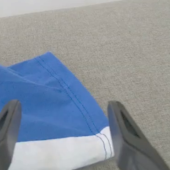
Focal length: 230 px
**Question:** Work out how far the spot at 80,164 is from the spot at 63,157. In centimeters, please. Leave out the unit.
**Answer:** 1.5

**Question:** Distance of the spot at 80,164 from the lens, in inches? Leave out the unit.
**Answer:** 7.3

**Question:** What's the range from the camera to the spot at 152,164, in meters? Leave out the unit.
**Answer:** 0.076

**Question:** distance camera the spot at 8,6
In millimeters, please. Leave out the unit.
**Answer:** 530

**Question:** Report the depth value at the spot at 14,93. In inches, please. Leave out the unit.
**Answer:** 8.5

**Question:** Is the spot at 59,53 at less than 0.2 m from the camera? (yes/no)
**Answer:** no

